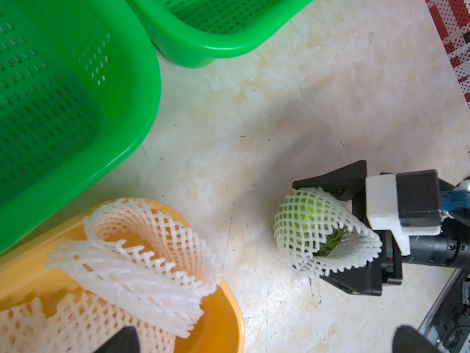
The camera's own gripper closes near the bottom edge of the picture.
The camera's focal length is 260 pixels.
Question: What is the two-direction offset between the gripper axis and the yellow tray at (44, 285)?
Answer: 176mm left; 68mm down

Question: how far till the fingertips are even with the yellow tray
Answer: 93mm

